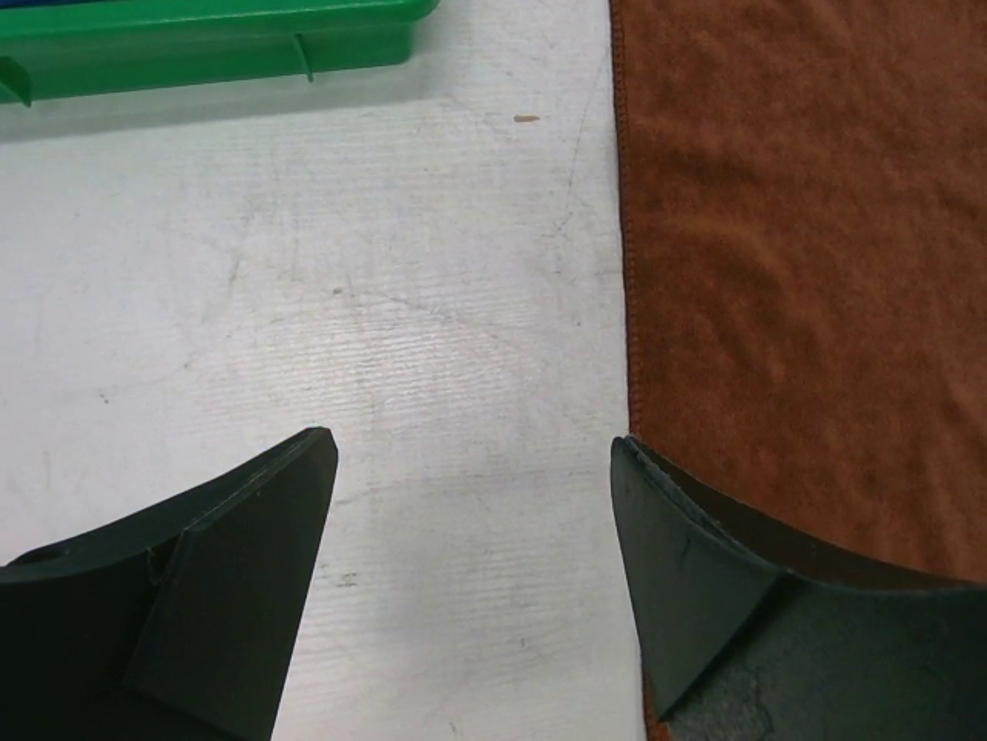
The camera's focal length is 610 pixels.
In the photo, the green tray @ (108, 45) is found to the left of the gripper.
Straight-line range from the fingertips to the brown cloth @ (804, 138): 10.2 inches.
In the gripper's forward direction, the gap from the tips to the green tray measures 6.2 inches.
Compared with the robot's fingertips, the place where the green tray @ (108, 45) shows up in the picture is higher.
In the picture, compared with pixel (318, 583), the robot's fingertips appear higher.
